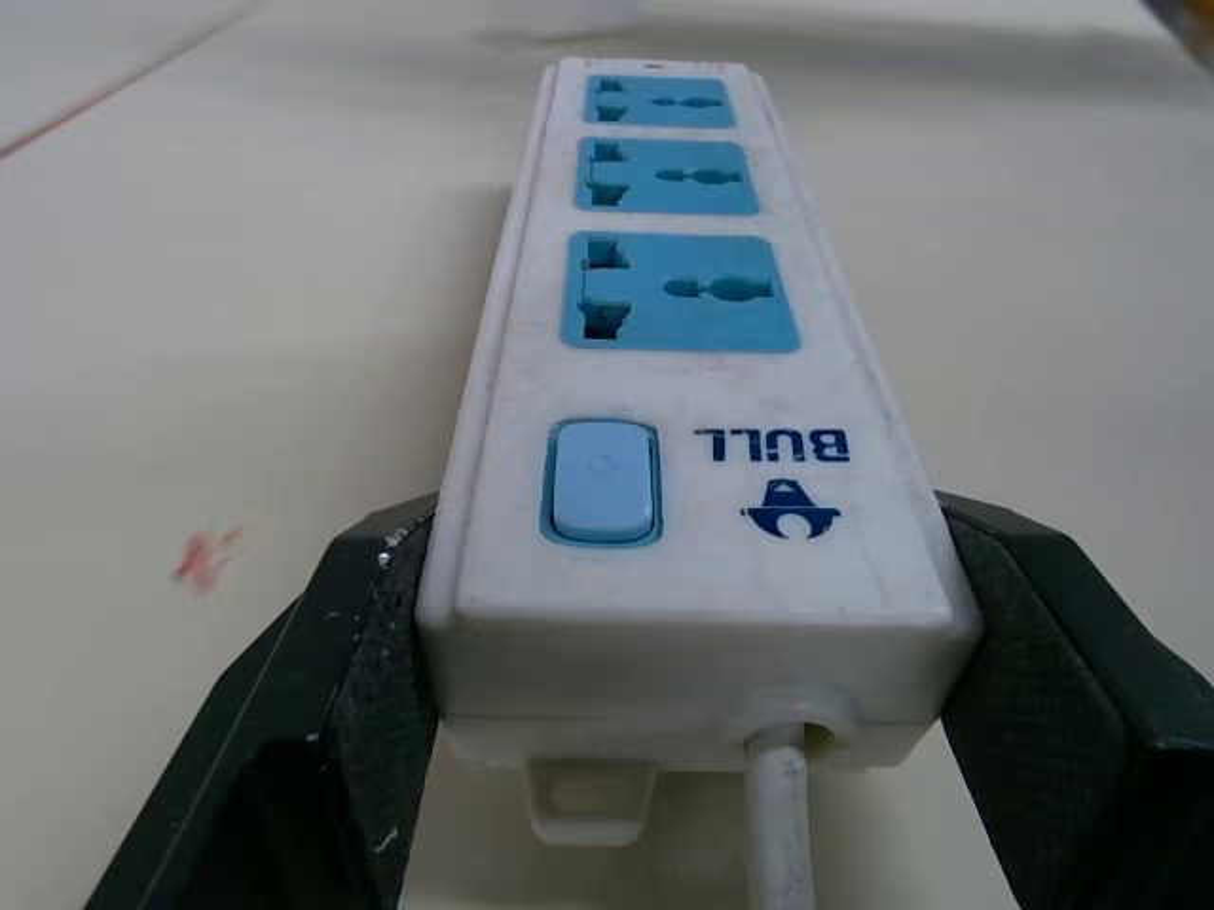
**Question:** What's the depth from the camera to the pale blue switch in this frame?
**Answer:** Around 84mm.

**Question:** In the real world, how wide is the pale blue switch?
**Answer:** Best guess: 11mm.

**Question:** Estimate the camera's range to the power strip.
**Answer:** Roughly 87mm from the viewpoint.

